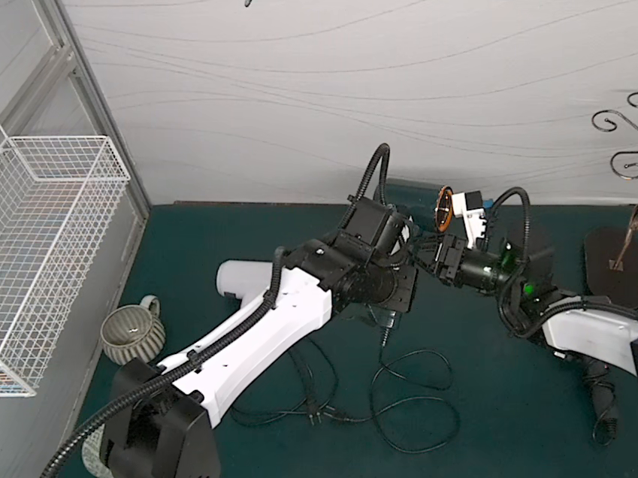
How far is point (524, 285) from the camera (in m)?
0.750
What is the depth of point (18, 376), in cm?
57.4
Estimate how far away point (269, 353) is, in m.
0.535
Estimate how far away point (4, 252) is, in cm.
73.7
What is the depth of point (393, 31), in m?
0.952
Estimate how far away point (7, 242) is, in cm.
75.3
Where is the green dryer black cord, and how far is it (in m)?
(373, 396), 0.946 m
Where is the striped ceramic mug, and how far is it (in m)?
(130, 334), 1.019 m
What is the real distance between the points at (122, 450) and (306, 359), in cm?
52.8
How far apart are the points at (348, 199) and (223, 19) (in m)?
0.485
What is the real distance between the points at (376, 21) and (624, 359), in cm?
67.8
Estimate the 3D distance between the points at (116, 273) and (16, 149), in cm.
42.2
